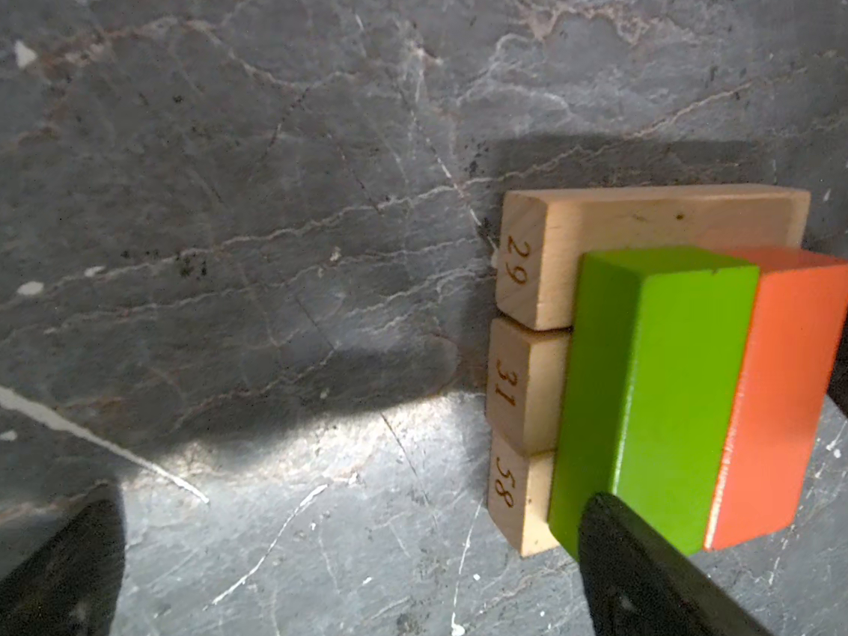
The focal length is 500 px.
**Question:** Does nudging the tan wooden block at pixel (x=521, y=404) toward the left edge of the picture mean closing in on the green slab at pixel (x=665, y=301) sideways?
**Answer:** no

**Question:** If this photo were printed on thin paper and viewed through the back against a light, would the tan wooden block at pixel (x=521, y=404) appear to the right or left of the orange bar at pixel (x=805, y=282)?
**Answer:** right

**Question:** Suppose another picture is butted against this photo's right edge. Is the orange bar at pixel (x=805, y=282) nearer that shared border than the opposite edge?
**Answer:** yes

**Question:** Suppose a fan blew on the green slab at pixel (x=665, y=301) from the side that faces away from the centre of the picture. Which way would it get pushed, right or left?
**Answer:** left

